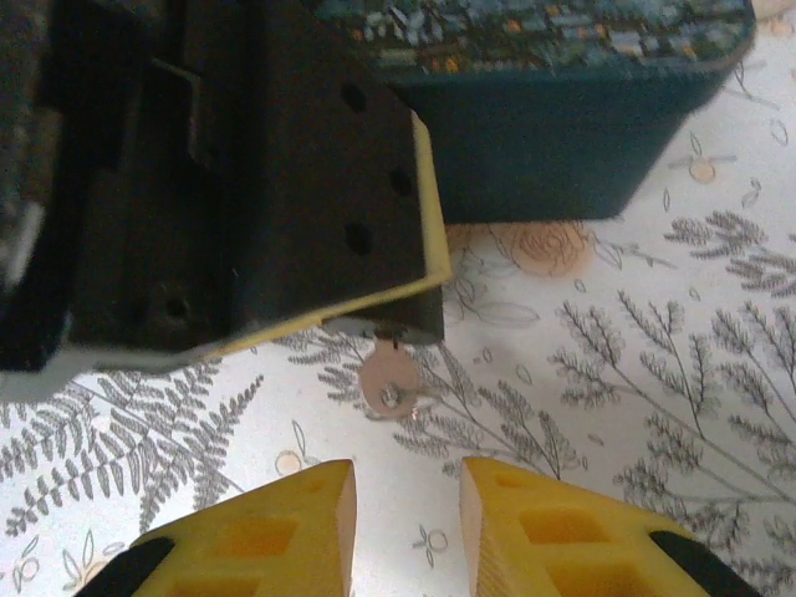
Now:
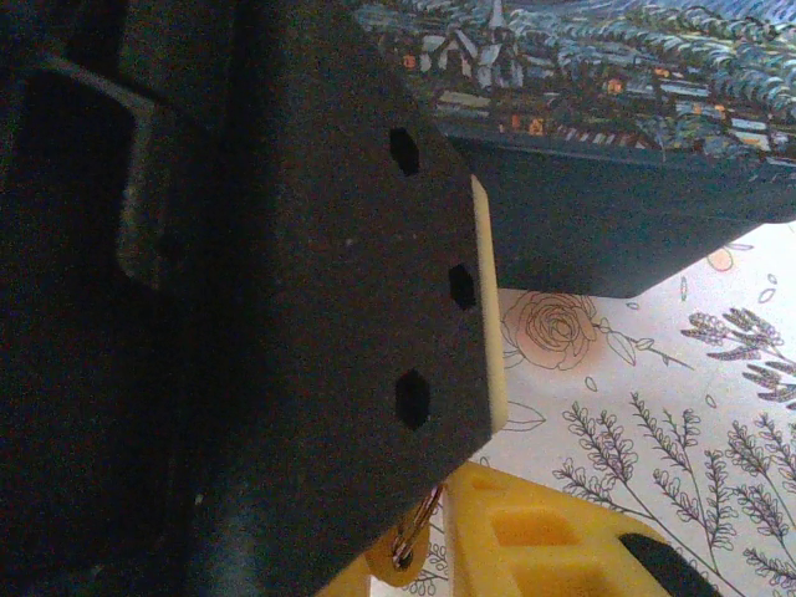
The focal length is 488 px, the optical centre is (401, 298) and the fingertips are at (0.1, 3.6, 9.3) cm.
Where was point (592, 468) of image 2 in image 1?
[583, 353]
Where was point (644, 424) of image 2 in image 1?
[631, 316]
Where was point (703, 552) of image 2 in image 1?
[689, 421]
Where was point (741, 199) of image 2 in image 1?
[632, 100]
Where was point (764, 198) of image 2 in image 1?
[649, 96]
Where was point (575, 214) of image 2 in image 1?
[513, 133]
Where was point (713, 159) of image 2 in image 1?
[594, 68]
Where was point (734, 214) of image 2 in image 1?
[640, 115]
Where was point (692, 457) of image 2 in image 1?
[676, 341]
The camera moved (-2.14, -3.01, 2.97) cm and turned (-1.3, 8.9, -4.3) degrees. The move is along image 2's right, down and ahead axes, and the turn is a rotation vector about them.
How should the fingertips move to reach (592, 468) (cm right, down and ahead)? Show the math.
In image 1: (583, 353)
Lens distortion: small
Without the rotation = (583, 353) rotated by (1.3, -8.9, 4.3) degrees = (497, 350)
Disparity in y = 350 - 468 = -118 px
Pixels from centre = 350 - 298 = 52 px
Depth = (focal length * move down - pixels from centre * move ahead) / disparity = (488 * (-3.01) - 52 * 2.97) / (-118) = (-1468.88 - 154.44) / (-118) = -1623.32 / (-118) = 13.8 cm
Right of the camera = (x - centre x) * depth / focal length = (592 - 401) * 13.8 / 488 = 5.4 cm
Down from the camera = (y - centre y) * depth / focal length = (468 - 298) * 13.8 / 488 = 4.8 cm
Offset = (right, down, depth) - fingertips = (5.4, 4.8, 13.8) - (0.1, 3.6, 9.3) = (5.3, 1.2, 4.5) cm
Between the fingers? no
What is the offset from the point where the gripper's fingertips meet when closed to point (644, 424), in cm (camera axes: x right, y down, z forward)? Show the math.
In image 1: (631, 316)
Lens distortion: small
Without the rotation = (631, 316) rotated by (1.3, -8.9, 4.3) degrees = (542, 318)
Disparity in y = 318 - 424 = -106 px
Pixels from centre = 318 - 298 = 20 px
Depth = (focal length * move down - pixels from centre * move ahead) / disparity = (488 * (-3.01) - 20 * 2.97) / (-106) = (-1468.88 - 59.4) / (-106) = -1528.28 / (-106) = 14.4 cm
Right of the camera ≈ 7.3 cm
Down from the camera ≈ 3.8 cm
Offset = (right, down, depth) - fingertips = (7.3, 3.8, 14.4) - (0.1, 3.6, 9.3) = (7.2, 0.2, 5.1) cm
Between the fingers? no
